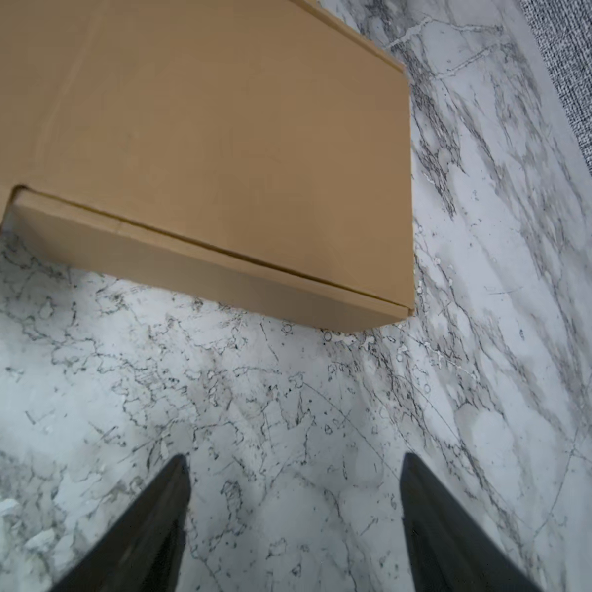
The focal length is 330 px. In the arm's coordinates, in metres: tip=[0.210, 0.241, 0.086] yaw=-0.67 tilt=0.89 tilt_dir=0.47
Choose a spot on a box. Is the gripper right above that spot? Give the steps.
Box: pixel (198, 129)
Going straight down, the gripper lands at: (222, 443)
Gap right in the picture ≈ -0.034 m
Gap up in the picture ≈ 0.110 m
Picture right, in the arm's axes = (cos(yaw), sin(yaw)) = (cos(-0.67), sin(-0.67)) = (0.784, -0.621)
Picture up, in the arm's axes = (-sin(yaw), cos(yaw)) = (0.621, 0.784)
Move = gap right × picture right + gap up × picture up = -0.034 × (0.784, -0.621) + 0.110 × (0.621, 0.784) = (0.042, 0.107) m
Target = tip + move = (0.210, 0.241) + (0.042, 0.107) = (0.252, 0.348) m
Length of the move = √(0.042² + 0.107²) = 0.115 m
Lined up (within 0.02 m)? 0.115 ≥ 0.02, so no
